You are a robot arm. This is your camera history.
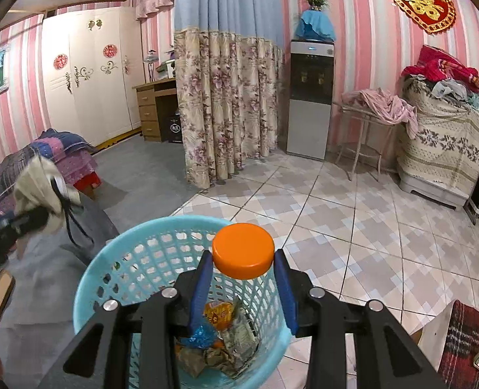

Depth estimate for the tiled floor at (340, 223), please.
97.2 centimetres or so.
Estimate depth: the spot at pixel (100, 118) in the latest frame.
Looks like 211.0 centimetres.
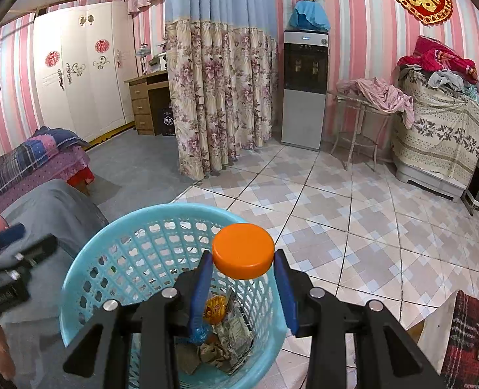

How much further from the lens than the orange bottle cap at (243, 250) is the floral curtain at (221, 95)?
About 94.5 centimetres further away.
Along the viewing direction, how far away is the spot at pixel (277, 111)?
It's 167.9 centimetres away.
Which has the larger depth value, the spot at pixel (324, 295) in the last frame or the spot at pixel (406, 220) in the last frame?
the spot at pixel (406, 220) in the last frame
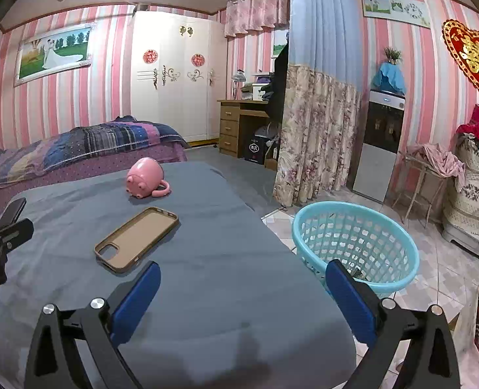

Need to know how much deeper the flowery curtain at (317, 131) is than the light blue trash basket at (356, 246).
80.1 centimetres, approximately.
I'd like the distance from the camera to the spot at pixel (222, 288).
About 21.9 centimetres.
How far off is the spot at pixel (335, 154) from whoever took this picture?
About 144.4 centimetres.
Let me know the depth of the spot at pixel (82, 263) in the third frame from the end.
I'd say 24.1 centimetres.
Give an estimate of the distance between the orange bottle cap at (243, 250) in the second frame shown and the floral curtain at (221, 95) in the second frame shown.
112.5 centimetres
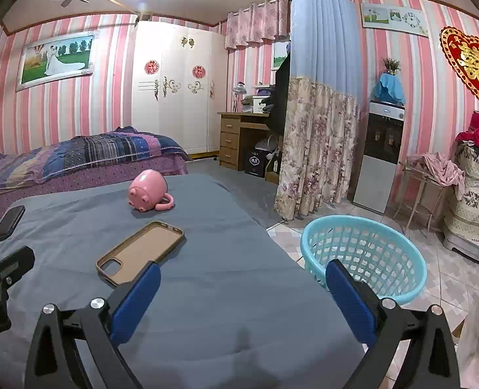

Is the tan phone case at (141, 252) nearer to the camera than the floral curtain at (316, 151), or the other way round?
The tan phone case is closest.
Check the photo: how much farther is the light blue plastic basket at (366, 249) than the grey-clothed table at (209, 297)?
The gap is 17.4 centimetres.
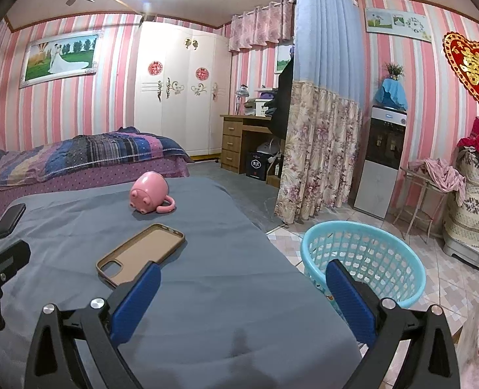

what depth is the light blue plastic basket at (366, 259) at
Looks like 38.5 centimetres.
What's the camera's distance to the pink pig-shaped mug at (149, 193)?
That's 38.2 centimetres.
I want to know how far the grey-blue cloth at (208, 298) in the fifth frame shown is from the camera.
Its depth is about 21.6 centimetres.
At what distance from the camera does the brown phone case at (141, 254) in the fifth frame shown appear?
27.2 centimetres from the camera.
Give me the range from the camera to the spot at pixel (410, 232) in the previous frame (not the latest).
The spot at pixel (410, 232) in the previous frame (not the latest) sits about 123.5 centimetres away.
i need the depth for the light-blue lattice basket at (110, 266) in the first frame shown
About 22.3 centimetres from the camera.
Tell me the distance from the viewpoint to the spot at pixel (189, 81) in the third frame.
Its depth is about 257.0 centimetres.
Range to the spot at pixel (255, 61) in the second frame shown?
It's 114.0 centimetres away.
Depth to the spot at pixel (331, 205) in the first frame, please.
Roughly 110.1 centimetres from the viewpoint.
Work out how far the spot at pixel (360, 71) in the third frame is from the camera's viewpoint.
About 135.7 centimetres.
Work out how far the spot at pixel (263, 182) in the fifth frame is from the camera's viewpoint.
About 229.8 centimetres from the camera.
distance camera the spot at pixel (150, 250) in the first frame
About 27.6 centimetres.
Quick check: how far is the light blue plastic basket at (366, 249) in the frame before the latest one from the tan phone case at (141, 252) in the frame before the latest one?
Around 45.7 centimetres.
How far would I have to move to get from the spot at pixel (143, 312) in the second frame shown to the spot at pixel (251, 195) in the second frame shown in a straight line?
Looks like 106.6 centimetres.
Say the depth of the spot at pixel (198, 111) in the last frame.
283.5 centimetres, roughly.
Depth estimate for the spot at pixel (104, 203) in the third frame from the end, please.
Around 37.3 centimetres.
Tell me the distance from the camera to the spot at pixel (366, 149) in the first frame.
Its depth is about 141.6 centimetres.
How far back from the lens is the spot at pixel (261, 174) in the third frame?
About 205.4 centimetres from the camera.
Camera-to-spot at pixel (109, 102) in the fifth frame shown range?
About 236.1 centimetres.
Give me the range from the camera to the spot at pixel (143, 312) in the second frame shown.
5.9 centimetres or so.
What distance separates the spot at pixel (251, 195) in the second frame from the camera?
112.0 centimetres.
